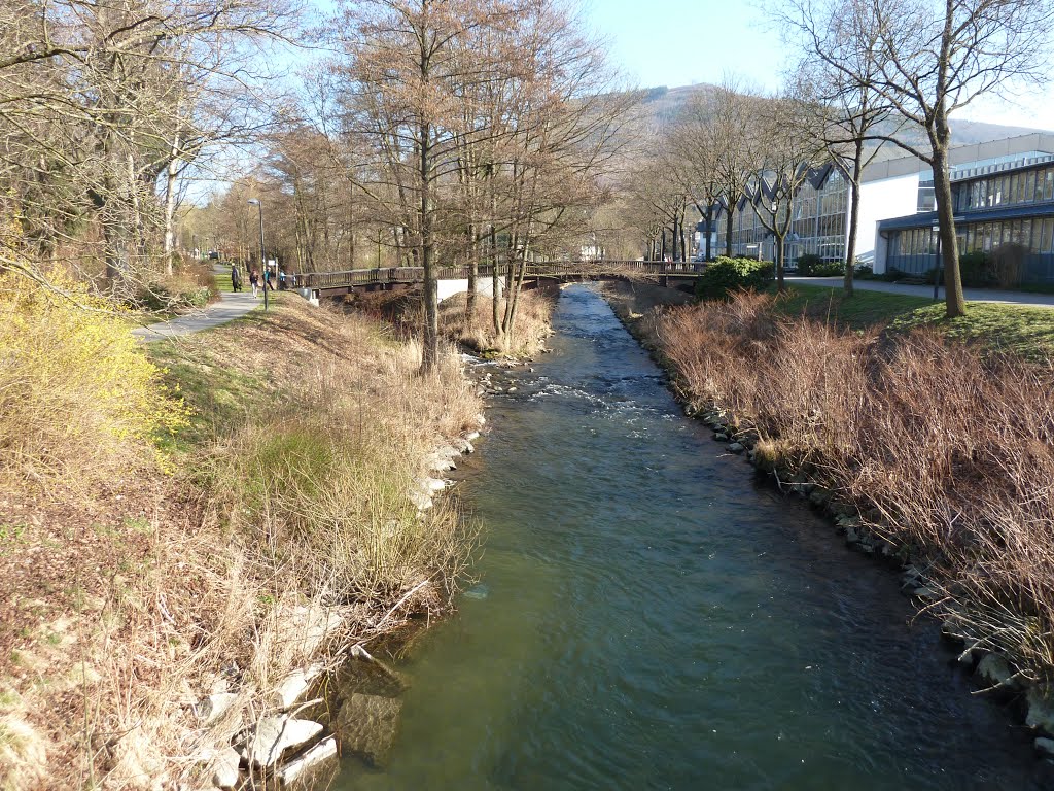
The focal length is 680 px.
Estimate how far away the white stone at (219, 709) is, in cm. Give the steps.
Opposite edges: (200, 721), (237, 693)
Actual size ≈ 36.3 cm
Size in the image = √((237 − 200)² + (721 − 693)²) = 46 px
Depth = focal length × actual size / size in the image = 680 × 36.3 / 46 = 536.6 cm
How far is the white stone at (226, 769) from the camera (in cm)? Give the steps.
Opposite edges: (227, 747), (225, 790)
Actual size ≈ 31.5 cm
Size in the image = √((227 − 225)² + (790 − 747)²) = 43 px
Depth = focal length × actual size / size in the image = 680 × 31.5 / 43 = 498.1 cm
